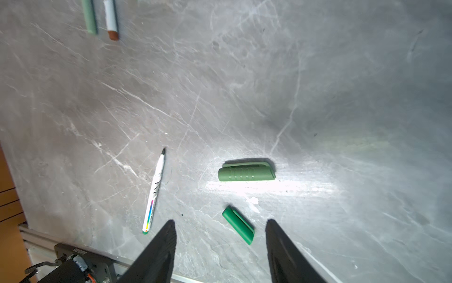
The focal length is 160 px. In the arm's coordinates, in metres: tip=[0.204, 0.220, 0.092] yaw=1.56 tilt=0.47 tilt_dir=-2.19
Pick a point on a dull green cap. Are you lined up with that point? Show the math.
Dull green cap: pixel (246, 172)
Spot straight below the gripper: (249, 177)
Gap right in the image ≈ -0.003 m
Gap up in the image ≈ 0.005 m
Image right, in the arm's axes = (cos(yaw), sin(yaw)) = (cos(1.56), sin(1.56)) = (0.011, 1.000)
Image up, in the arm's axes = (-sin(yaw), cos(yaw)) = (-1.000, 0.011)
Move = gap right × image right + gap up × image up = -0.003 × (0.011, 1.000) + 0.005 × (-1.000, 0.011) = (-0.005, -0.003) m
New position = tip + move = (0.204, 0.220) + (-0.005, -0.003) = (0.199, 0.217) m
Distance to move = √((-0.005)² + (-0.003)²) = 0.006 m
Lined up (within 0.02 m)? 0.006 < 0.02, so yes
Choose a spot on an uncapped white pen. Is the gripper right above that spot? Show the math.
Uncapped white pen: pixel (155, 190)
Spot straight below the gripper: (249, 177)
Gap right in the image ≈ -0.127 m
Gap up in the image ≈ -0.040 m
Image right, in the arm's axes = (cos(yaw), sin(yaw)) = (cos(1.56), sin(1.56)) = (0.011, 1.000)
Image up, in the arm's axes = (-sin(yaw), cos(yaw)) = (-1.000, 0.011)
Move = gap right × image right + gap up × image up = -0.127 × (0.011, 1.000) + (-0.040) × (-1.000, 0.011) = (0.039, -0.127) m
New position = tip + move = (0.204, 0.220) + (0.039, -0.127) = (0.243, 0.093) m
Distance to move = √(0.039² + (-0.127)²) = 0.133 m
Lined up (within 0.02 m)? 0.133 ≥ 0.02, so no
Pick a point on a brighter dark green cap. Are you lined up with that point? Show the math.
Brighter dark green cap: pixel (238, 225)
Spot straight below the gripper: (249, 177)
Gap right in the image ≈ -0.009 m
Gap up in the image ≈ -0.055 m
Image right, in the arm's axes = (cos(yaw), sin(yaw)) = (cos(1.56), sin(1.56)) = (0.011, 1.000)
Image up, in the arm's axes = (-sin(yaw), cos(yaw)) = (-1.000, 0.011)
Move = gap right × image right + gap up × image up = -0.009 × (0.011, 1.000) + (-0.055) × (-1.000, 0.011) = (0.055, -0.010) m
New position = tip + move = (0.204, 0.220) + (0.055, -0.010) = (0.259, 0.210) m
Distance to move = √(0.055² + (-0.010)²) = 0.056 m
Lined up (within 0.02 m)? 0.056 ≥ 0.02, so no
